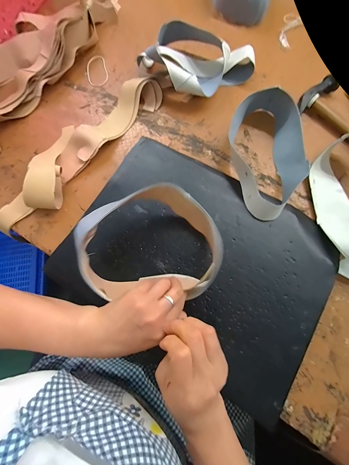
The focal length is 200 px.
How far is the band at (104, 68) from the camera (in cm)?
48.1
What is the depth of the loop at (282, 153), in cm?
38.5
